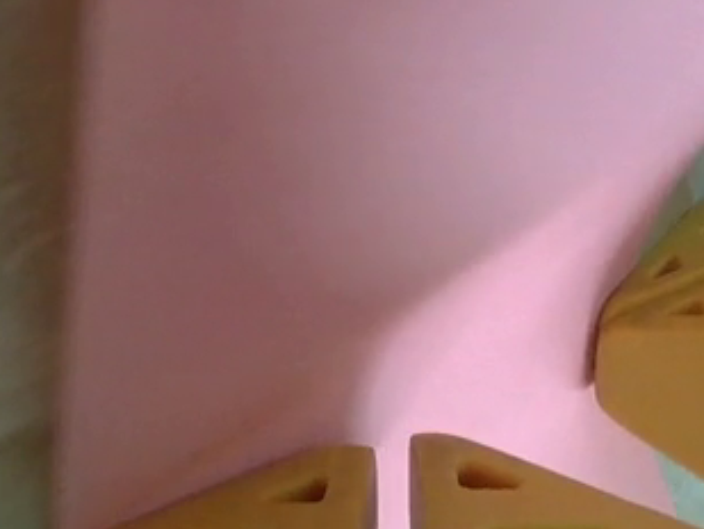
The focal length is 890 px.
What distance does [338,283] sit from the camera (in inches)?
3.41

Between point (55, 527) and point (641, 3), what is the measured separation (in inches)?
3.64

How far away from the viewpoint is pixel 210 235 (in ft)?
0.238

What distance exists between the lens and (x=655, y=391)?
133mm

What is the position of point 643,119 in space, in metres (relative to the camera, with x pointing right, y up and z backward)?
(0.042, 0.021, -0.126)

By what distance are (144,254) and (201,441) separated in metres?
0.020

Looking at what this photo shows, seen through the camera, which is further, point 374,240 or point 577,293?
point 577,293

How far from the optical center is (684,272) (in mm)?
138

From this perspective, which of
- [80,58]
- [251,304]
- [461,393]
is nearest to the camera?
[80,58]

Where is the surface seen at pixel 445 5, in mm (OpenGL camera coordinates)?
(9, 25, -84)

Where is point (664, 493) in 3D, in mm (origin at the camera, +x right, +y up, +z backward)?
(65, -47, -189)

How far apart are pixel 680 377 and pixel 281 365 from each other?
0.070 meters

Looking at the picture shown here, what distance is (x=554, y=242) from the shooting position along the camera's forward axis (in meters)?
0.118

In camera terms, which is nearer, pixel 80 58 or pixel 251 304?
pixel 80 58

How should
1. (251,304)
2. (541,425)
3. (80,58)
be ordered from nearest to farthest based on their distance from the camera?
(80,58), (251,304), (541,425)

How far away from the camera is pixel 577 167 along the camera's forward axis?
115mm

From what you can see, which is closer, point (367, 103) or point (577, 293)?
point (367, 103)

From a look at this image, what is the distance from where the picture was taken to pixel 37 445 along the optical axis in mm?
67

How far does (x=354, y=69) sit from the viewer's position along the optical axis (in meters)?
0.078

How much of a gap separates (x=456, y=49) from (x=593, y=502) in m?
0.044

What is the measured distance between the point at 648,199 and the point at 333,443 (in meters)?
0.069

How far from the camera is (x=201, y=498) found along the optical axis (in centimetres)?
8.1
